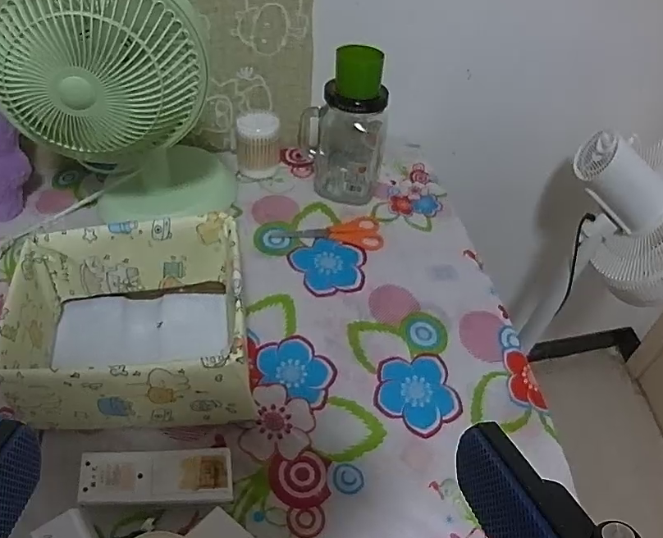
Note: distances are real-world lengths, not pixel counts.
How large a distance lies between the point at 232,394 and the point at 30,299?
0.200 metres

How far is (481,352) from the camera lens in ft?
1.572

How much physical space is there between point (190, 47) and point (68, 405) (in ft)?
1.009

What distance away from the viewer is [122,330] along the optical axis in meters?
0.448

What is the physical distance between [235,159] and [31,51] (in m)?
0.354

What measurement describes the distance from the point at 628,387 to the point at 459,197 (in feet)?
3.234

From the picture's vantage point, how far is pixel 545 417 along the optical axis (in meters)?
0.433

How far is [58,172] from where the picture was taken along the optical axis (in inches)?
24.83

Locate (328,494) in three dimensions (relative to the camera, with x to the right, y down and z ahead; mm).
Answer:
(2, 176, 369)

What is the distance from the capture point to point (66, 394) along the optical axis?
327mm

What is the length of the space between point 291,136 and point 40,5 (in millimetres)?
423

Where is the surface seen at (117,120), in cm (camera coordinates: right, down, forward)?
(-18.2, -13.2, 39.8)

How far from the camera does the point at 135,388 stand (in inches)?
13.06

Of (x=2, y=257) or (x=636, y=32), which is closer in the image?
(x=2, y=257)

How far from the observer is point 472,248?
1.910ft

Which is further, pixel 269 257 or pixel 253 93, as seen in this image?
pixel 253 93

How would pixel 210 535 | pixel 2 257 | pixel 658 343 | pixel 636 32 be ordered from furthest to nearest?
pixel 658 343
pixel 636 32
pixel 2 257
pixel 210 535

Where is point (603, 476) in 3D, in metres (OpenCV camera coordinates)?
(0.760, 0.542, 1.146)

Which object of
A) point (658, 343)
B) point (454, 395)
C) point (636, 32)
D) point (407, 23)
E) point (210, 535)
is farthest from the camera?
point (658, 343)

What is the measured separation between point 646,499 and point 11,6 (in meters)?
1.630

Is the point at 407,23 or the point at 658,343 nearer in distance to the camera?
the point at 407,23

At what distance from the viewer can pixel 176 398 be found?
35.0 cm

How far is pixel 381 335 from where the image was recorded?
1.584 feet
